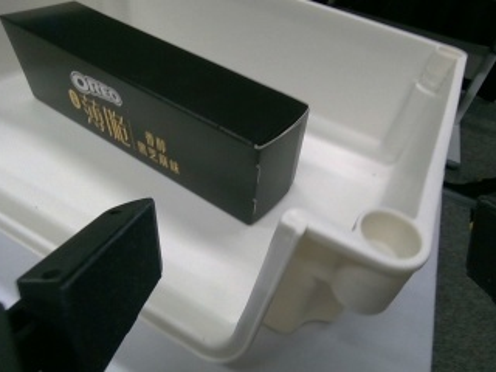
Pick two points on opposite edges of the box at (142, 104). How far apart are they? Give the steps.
Real size ≈ 6.8 cm
Edges: (121, 148), (173, 45)
Size in pixels = √((173 − 121)² + (148 − 45)²) = 115 px
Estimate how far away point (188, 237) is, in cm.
17.3
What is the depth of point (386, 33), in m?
0.22
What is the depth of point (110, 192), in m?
0.18
